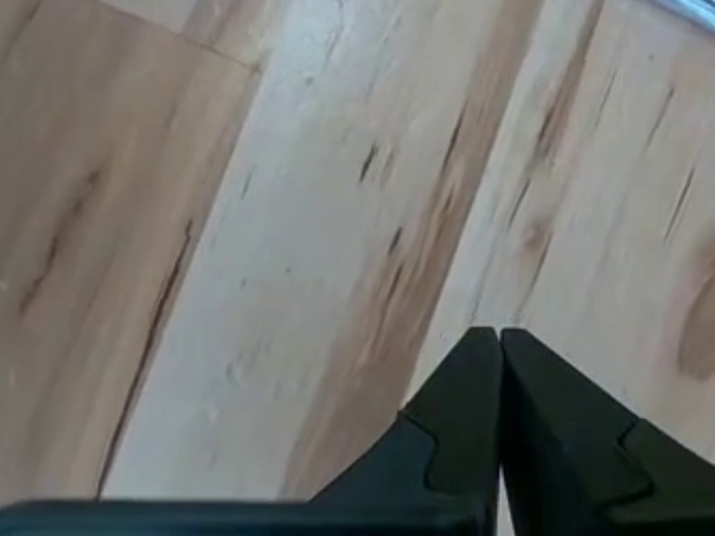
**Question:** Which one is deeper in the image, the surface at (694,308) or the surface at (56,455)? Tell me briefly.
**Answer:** Farther: the surface at (694,308)

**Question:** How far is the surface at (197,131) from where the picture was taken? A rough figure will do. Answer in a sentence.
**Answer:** The depth is 12 centimeters.

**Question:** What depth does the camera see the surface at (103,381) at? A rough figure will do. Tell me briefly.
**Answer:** Approximately 12 centimeters.

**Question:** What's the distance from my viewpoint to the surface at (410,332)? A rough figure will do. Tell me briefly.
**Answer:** 13 centimeters from the camera.

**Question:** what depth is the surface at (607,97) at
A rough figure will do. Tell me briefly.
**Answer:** Close to 13 centimeters.

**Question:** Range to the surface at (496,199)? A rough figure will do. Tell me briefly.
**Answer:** About 13 centimeters from the camera.

